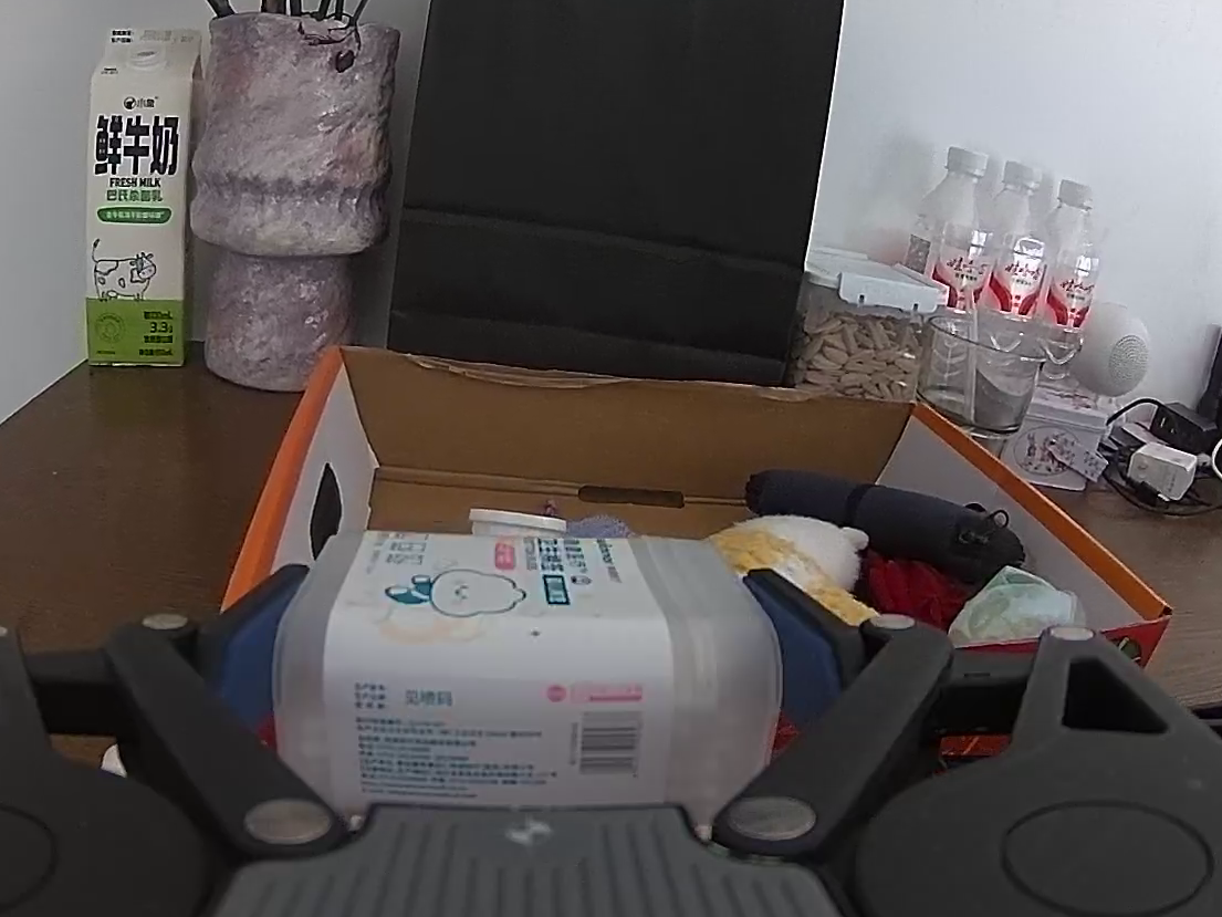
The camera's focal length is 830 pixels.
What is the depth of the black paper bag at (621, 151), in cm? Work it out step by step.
Physical size ≈ 25.4 cm
Edge pixels: (414, 120), (817, 181)
Size in pixels = √((817 - 414)² + (181 - 120)²) = 408 px
Distance = focal length × physical size / size in pixels = 830 × 25.4 / 408 = 51.7 cm
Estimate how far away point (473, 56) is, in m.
0.48
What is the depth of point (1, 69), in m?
0.56
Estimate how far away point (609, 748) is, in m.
0.10
